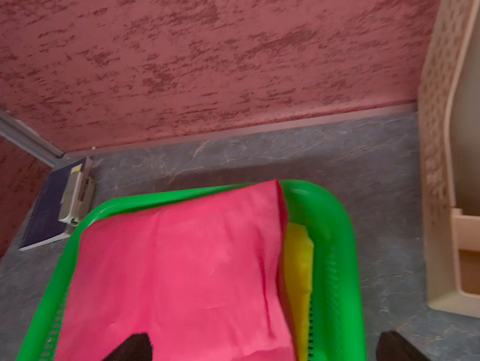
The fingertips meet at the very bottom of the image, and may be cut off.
The sideways correction needed to align the end effector with the file organizer at (x=441, y=144) is 0.185 metres to the right.
For the fingertips to be even with the file organizer at (x=441, y=144), the arm must advance 0.192 metres.
From the hand camera's perspective, the file organizer at (x=441, y=144) is offset from the gripper centerline by 0.031 metres up.
